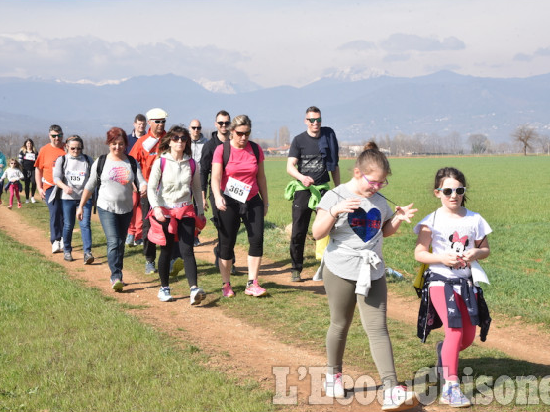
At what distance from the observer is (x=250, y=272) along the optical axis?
29.7ft

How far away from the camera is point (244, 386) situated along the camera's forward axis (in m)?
5.56

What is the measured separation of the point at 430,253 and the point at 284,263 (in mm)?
6854

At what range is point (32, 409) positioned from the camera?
5.24 metres

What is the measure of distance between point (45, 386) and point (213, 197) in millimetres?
3873

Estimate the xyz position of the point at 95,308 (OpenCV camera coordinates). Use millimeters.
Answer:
(-2259, 1295, 8257)

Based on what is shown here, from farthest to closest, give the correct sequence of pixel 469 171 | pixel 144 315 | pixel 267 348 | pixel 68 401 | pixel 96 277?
pixel 469 171, pixel 96 277, pixel 144 315, pixel 267 348, pixel 68 401

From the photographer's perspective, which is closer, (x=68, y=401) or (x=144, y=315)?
(x=68, y=401)

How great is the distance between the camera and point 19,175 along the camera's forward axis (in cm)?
2224

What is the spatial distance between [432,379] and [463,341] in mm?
562

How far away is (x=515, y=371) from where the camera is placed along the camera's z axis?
236 inches

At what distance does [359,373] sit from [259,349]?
128 centimetres

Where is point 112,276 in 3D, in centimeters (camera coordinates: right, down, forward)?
(-240, 104, 969)

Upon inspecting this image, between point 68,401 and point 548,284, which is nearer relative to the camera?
point 68,401

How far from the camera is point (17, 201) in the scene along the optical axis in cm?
2349

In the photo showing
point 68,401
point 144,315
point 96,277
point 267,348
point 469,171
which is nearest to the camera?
point 68,401

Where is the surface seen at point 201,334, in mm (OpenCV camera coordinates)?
(-824, 1439, 7320)

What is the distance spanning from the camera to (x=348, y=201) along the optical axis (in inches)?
191

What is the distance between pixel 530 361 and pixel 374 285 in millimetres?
2613

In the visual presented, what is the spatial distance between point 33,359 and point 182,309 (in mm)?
2427

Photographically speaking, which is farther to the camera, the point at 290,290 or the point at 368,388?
the point at 290,290

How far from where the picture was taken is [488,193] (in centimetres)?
3507

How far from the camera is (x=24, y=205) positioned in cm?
2319
